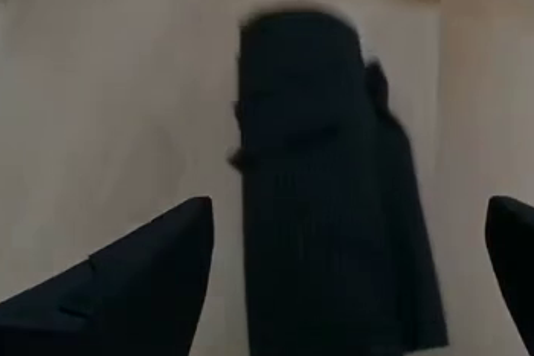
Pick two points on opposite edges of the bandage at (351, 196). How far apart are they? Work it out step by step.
True size: about 5.1 cm
Edges: (242, 206), (417, 190)
Size in pixels = sqrt((417 - 242)^2 + (206 - 190)^2) = 176 px
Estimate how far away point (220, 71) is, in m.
0.185
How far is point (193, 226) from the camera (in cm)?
9.1
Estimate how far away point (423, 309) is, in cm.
12.5
